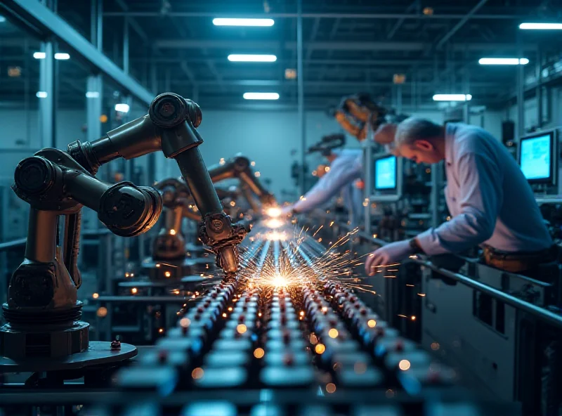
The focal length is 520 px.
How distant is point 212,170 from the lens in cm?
260

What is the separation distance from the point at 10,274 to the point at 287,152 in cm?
948

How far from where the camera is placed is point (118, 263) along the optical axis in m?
6.62

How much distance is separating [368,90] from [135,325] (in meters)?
10.2

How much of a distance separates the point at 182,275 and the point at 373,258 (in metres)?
0.99

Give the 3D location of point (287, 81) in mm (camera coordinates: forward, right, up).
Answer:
(11469, 147, 2773)

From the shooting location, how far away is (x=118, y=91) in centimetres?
724

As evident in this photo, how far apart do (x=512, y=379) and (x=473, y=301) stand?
551mm

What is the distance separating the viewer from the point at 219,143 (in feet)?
42.3

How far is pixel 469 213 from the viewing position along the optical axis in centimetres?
239

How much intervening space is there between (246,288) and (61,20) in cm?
423

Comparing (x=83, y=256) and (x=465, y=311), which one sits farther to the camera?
(x=83, y=256)

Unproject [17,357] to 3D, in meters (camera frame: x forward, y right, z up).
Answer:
(1.06, -0.54, -0.30)

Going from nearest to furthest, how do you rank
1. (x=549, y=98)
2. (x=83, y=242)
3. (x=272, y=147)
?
(x=83, y=242)
(x=549, y=98)
(x=272, y=147)

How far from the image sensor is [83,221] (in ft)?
19.5

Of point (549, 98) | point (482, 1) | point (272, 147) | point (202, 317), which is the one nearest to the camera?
point (202, 317)

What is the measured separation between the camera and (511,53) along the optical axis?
34.8 feet

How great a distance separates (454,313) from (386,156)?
10.4 feet

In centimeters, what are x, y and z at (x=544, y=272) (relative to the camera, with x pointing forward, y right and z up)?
(264, 134, -33)

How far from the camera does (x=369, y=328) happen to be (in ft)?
2.82

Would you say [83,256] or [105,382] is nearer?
[105,382]

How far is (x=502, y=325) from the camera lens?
2.21 metres

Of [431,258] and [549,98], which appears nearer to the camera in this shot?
[431,258]
